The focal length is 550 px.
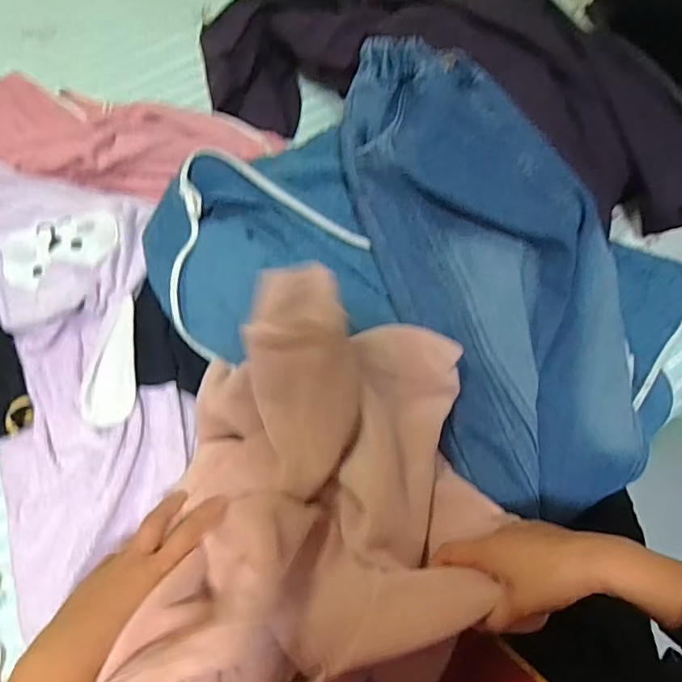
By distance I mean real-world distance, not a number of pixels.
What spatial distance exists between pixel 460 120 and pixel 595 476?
1.340ft

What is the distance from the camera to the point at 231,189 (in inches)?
27.99

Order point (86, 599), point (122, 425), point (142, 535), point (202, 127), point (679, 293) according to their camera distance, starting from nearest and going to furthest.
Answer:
point (86, 599), point (142, 535), point (122, 425), point (679, 293), point (202, 127)

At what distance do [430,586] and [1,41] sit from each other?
3.681ft

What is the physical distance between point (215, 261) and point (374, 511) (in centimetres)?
35.6

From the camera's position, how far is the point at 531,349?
57.2 centimetres

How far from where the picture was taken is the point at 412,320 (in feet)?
2.14

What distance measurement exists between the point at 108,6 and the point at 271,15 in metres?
0.36

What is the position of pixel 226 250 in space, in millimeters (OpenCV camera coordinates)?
(-132, -102, 682)

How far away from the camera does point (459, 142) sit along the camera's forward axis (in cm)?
61.4

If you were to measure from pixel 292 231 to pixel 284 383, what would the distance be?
0.851 feet

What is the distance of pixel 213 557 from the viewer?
46.1 cm

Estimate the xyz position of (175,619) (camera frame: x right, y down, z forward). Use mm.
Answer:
(-123, 209, 396)

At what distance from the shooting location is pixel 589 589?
36.6 centimetres

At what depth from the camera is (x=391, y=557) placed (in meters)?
0.46

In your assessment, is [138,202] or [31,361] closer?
[31,361]

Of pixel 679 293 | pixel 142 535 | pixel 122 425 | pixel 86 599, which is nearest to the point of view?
pixel 86 599

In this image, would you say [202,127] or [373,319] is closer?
[373,319]

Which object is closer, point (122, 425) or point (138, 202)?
point (122, 425)

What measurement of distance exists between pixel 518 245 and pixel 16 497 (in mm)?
597

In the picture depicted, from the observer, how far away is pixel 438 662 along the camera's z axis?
0.53m

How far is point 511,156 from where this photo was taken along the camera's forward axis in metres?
0.62

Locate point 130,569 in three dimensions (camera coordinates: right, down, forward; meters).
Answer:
(-0.164, 0.182, 0.427)
